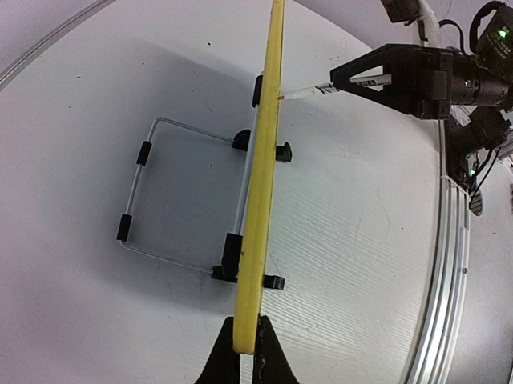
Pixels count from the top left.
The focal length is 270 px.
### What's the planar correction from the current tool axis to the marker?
The offset is 2.7 inches to the right and 2.7 inches up.

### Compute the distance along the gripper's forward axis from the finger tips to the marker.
Estimated 7.5 inches.

